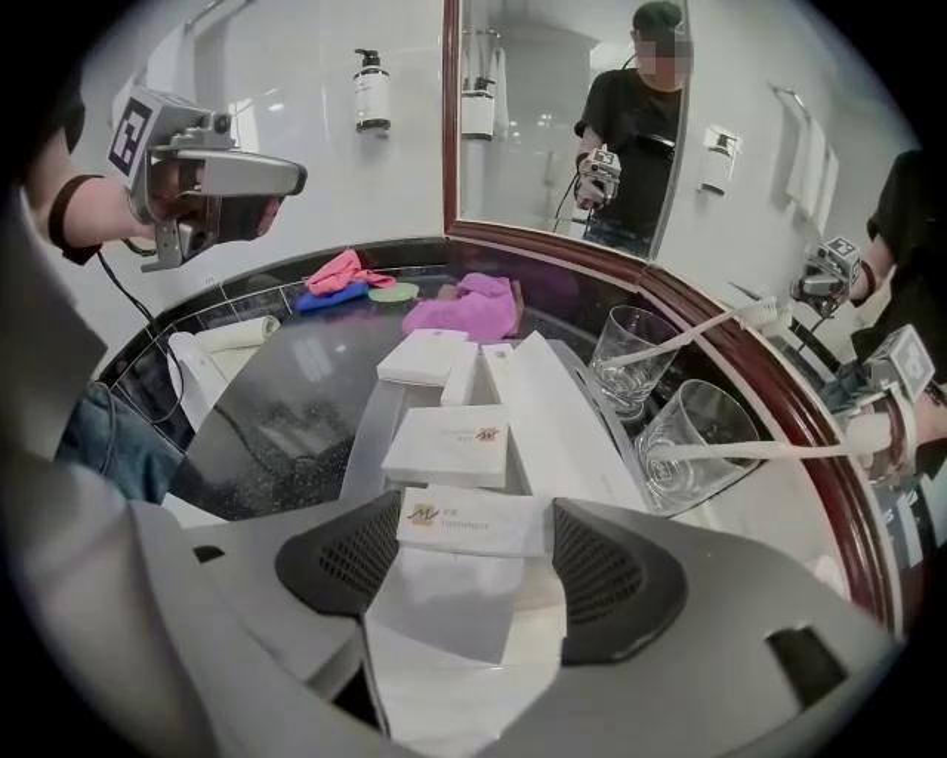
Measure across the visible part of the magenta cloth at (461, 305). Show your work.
Real size ≈ 14.0 cm
Edge pixels: (424, 301), (515, 311)
Size in pixels = √((515 - 424)² + (311 - 301)²) = 92 px
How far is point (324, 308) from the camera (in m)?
0.404
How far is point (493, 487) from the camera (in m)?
0.119
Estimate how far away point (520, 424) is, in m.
0.149
